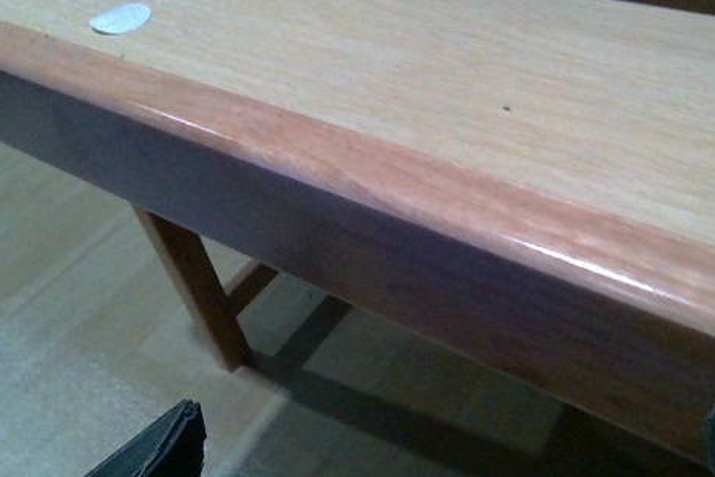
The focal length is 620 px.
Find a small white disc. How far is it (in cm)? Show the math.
Pixel: (122, 17)
Edge pixels: (92, 28), (150, 9)
Size in pixels = √((150 - 92)² + (28 - 9)²) = 61 px
True size ≈ 2.4 cm
Distance from the camera = focal length · true size / size in pixels = 620 · 2.4 / 61 = 24.4 cm
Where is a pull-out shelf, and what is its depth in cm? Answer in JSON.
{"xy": [522, 111], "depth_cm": 18.4}
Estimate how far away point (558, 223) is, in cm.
11.6
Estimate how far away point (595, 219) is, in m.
0.116
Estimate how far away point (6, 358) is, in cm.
101.9
